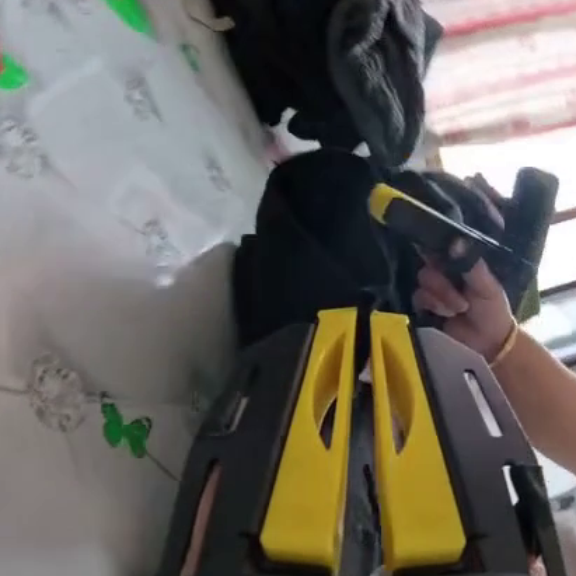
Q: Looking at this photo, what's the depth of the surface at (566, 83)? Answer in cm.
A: About 184.3 cm.
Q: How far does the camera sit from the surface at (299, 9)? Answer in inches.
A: About 22.9 in.
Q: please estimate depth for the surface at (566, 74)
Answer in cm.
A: About 181.5 cm.
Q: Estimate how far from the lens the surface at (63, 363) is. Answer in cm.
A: About 22.1 cm.
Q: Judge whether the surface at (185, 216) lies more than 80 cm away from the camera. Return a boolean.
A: False
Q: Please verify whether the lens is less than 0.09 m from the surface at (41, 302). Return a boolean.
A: False
